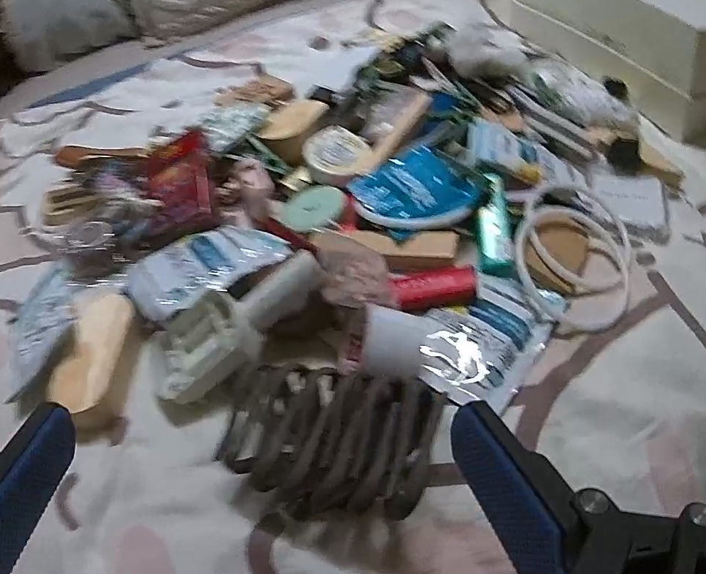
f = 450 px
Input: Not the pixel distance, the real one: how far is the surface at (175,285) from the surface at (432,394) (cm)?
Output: approx 16.0 cm
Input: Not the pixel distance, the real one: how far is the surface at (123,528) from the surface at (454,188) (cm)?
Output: approx 27.1 cm
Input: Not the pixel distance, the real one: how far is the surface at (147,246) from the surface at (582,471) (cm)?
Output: approx 29.0 cm
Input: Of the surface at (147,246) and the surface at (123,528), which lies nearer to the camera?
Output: The surface at (123,528).
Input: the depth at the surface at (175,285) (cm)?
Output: The camera is 24.8 cm from the surface at (175,285).
